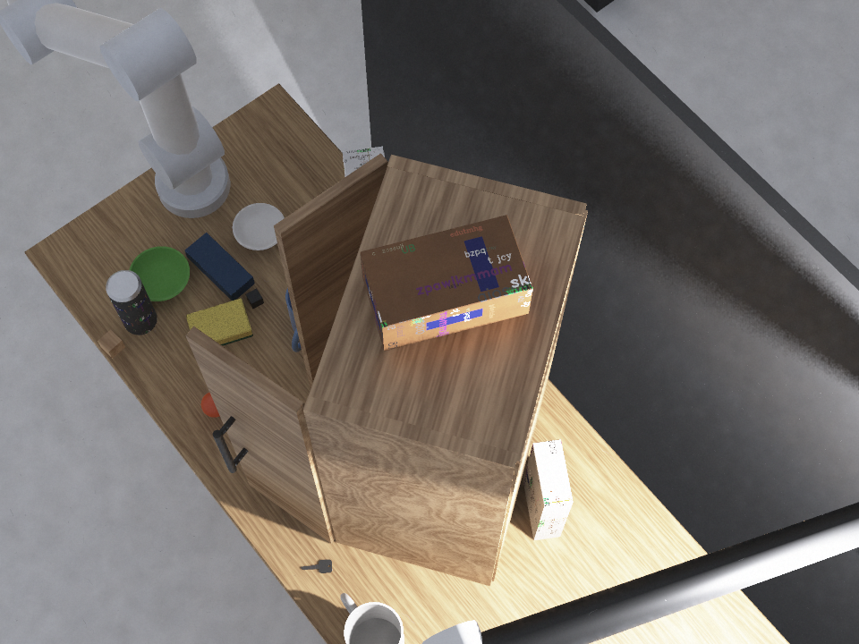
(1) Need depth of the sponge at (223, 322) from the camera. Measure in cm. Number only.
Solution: 206
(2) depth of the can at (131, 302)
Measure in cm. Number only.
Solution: 197
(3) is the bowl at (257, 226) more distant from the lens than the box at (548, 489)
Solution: yes
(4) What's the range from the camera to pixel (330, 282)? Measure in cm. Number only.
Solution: 170
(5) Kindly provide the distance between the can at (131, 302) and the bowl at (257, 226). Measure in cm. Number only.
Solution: 28
